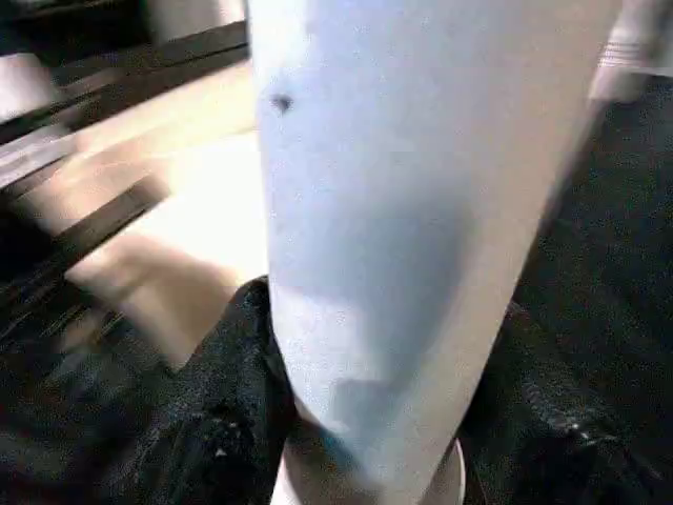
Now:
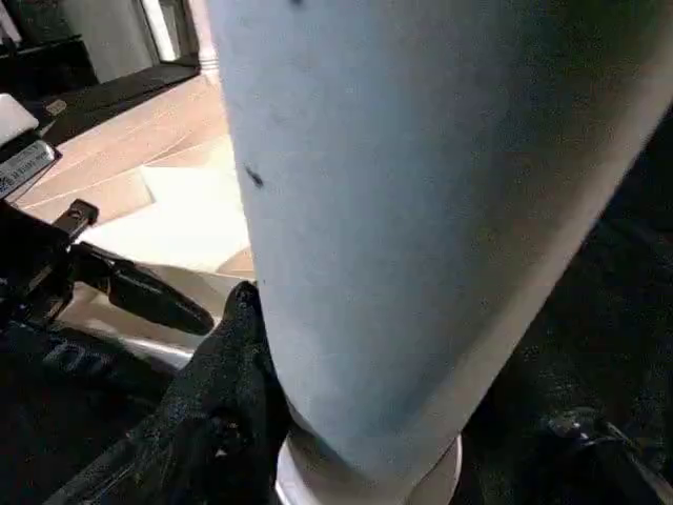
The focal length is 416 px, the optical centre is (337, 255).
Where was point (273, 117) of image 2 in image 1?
moved
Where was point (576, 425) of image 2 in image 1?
on the gripper
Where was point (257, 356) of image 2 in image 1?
on the gripper
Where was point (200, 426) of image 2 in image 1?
on the gripper
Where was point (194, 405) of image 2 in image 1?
on the gripper
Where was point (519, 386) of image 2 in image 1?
on the gripper
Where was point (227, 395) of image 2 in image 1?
on the gripper
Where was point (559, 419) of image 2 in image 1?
on the gripper
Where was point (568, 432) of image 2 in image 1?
on the gripper
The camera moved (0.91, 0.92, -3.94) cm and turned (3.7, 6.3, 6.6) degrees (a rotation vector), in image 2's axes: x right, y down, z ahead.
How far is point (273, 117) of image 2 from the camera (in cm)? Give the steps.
Same point in image 1: it moved, so can't triangulate
Estimated depth ≈ 4.3 cm
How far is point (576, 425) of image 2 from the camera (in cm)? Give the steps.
Same point in image 1: it moves with the camera, so can't triangulate
Estimated depth ≈ 6.2 cm
